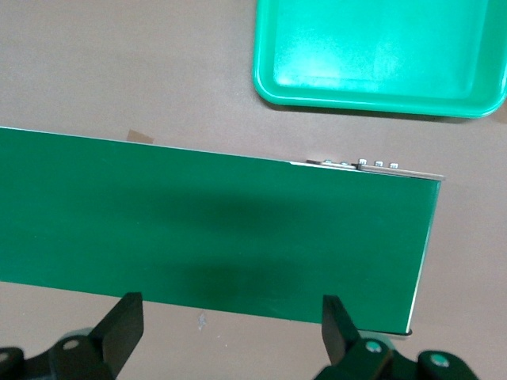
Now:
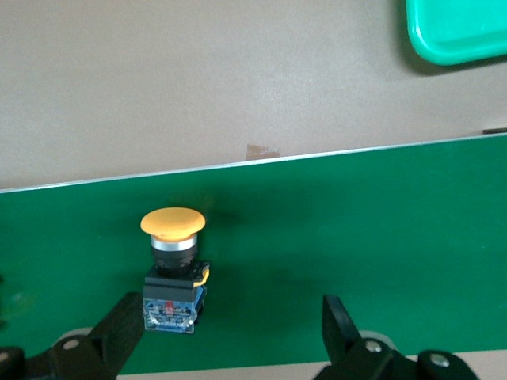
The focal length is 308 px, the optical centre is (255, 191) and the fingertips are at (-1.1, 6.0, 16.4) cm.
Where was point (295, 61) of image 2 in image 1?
[176, 74]
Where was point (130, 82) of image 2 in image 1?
[47, 58]
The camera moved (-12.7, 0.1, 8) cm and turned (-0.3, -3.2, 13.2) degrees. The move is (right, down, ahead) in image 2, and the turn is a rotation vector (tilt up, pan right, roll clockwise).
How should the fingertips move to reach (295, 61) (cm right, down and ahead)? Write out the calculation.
Same point in image 1: (176, 74)
Lens distortion: small
Corrected for the turn = (176, 74) rotated by (0.3, 3.2, -13.2) degrees = (169, 93)
Parallax in x = 169 - 295 = -126 px
Pixels from centre = 169 - 255 = -86 px
Depth = (focal length * move right - pixels from centre * move ahead) / parallax = (308 * (-12.7) - (-86) * 8) / (-126) = (-3911.6 - (-688)) / (-126) = -3223.6 / (-126) = 25.6 cm
Right of the camera = (x - centre x) * depth / focal length = (295 - 255) * 25.6 / 308 = 3.3 cm
Down from the camera = (y - centre y) * depth / focal length = (61 - 191) * 25.6 / 308 = -10.8 cm
From the fingertips = (right, down, depth) - fingertips = (3.3, -10.8, 25.6) - (-1.1, 6.0, 16.4) = (4.4, -16.8, 9.2) cm
Between the fingers? no
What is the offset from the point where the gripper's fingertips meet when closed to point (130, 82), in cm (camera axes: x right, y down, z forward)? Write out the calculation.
Same point in image 1: (47, 58)
Lens distortion: small
Corrected for the turn = (47, 58) rotated by (0.3, 3.2, -13.2) degrees = (47, 108)
Parallax in x = 47 - 130 = -83 px
Pixels from centre = 47 - 255 = -208 px
Depth = (focal length * move right - pixels from centre * move ahead) / parallax = (308 * (-12.7) - (-208) * 8) / (-83) = (-3911.6 - (-1664)) / (-83) = -2247.6 / (-83) = 27.1 cm
Right of the camera = (x - centre x) * depth / focal length = (130 - 255) * 27.1 / 308 = -11.0 cm
Down from the camera = (y - centre y) * depth / focal length = (82 - 191) * 27.1 / 308 = -9.6 cm
From the fingertips = (right, down, depth) - fingertips = (-11.0, -9.6, 27.1) - (-1.1, 6.0, 16.4) = (-9.9, -15.6, 10.7) cm
Between the fingers? no
